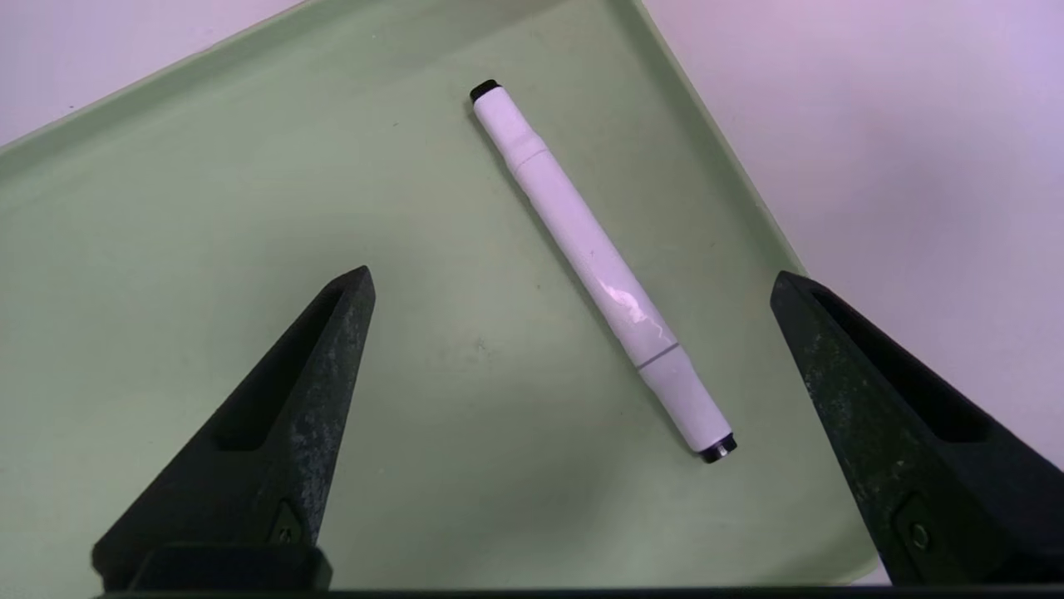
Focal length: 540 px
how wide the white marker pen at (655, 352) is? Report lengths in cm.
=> Just about 1.5 cm.
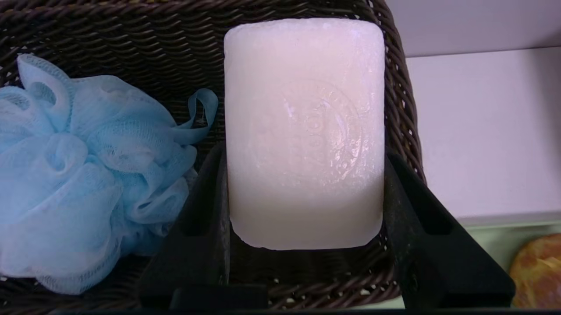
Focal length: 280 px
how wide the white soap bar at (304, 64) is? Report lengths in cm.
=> Just about 6.1 cm.
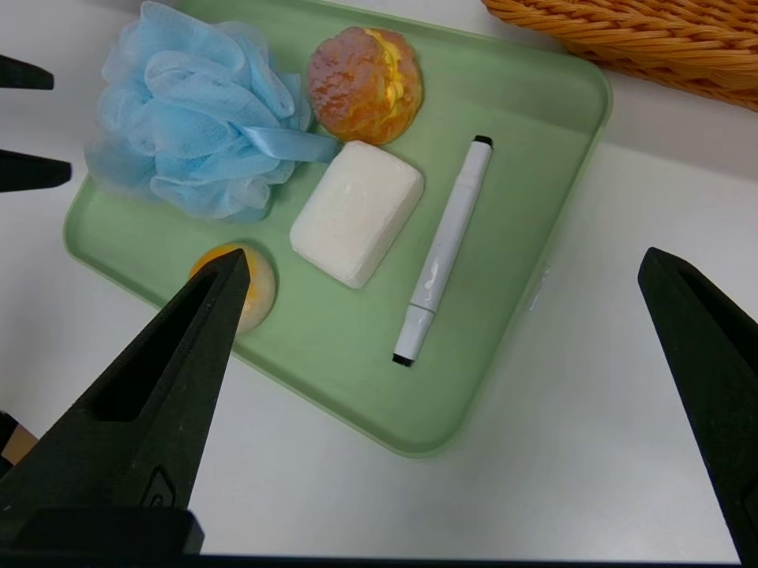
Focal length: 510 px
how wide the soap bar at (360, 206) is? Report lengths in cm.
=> Just about 6.2 cm.
